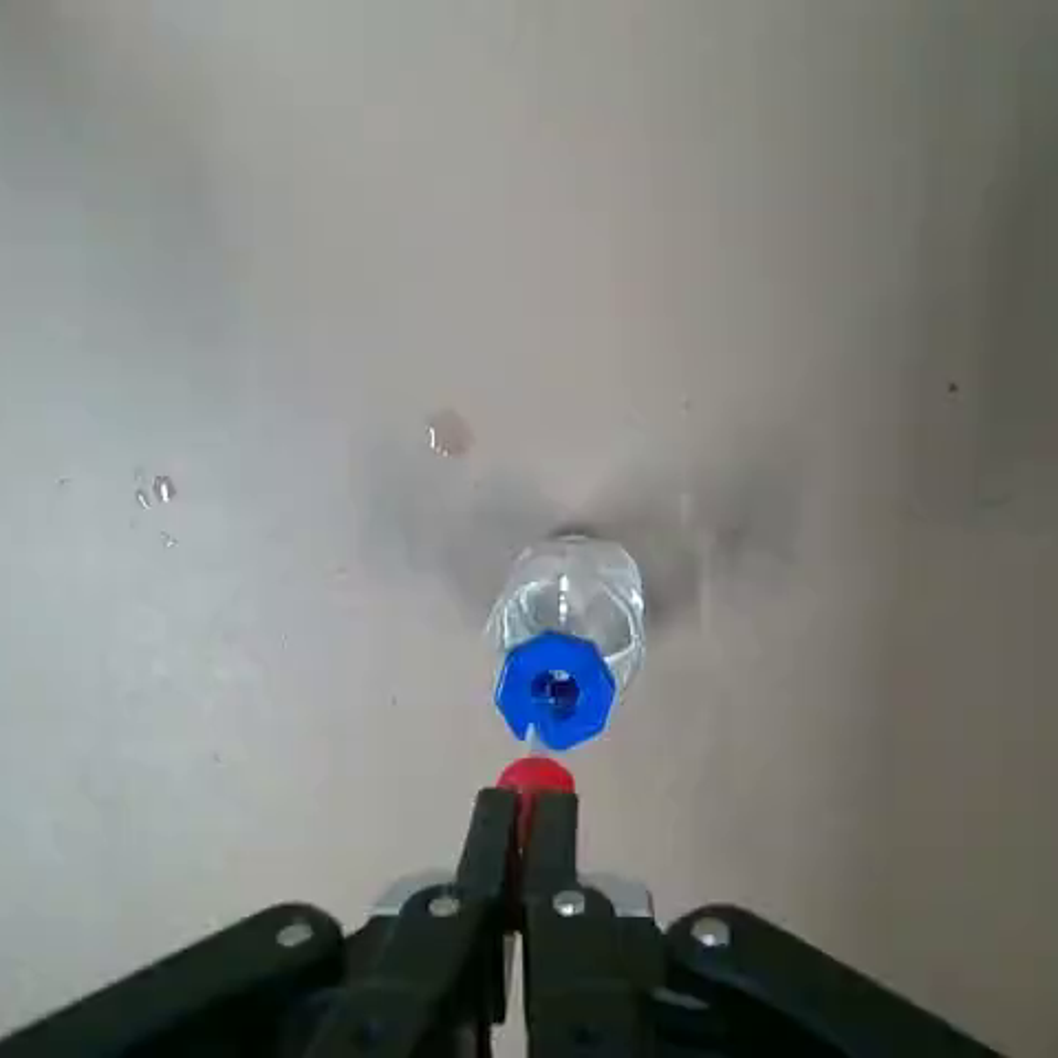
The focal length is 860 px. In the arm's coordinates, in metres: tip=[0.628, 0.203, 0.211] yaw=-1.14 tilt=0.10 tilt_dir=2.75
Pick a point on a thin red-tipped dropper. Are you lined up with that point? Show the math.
Thin red-tipped dropper: at (534, 779)
Going straight down, the gripper lands at: (574, 655)
Error right in the image ≈ 0.000 m
Error up in the image ≈ 0.008 m (measured parallel to the ground, though from here the point appears below the landing spot)
Image right, in the arm's axes = (cos(yaw), sin(yaw)) = (cos(-1.14), sin(-1.14)) = (0.418, -0.909)
Image up, in the arm's axes = (-sin(yaw), cos(yaw)) = (0.909, 0.418)
Move = error right · image right + error up · image up = 0.000 · (0.418, -0.909) + 0.008 · (0.909, 0.418) = (0.007, 0.003) m
Target = tip + move = (0.628, 0.203) + (0.007, 0.003) = (0.635, 0.206) m
Distance to move = √(0.007² + 0.003²) = 0.008 m
Lined up (within 0.02 m)? 0.008 < 0.02, so yes
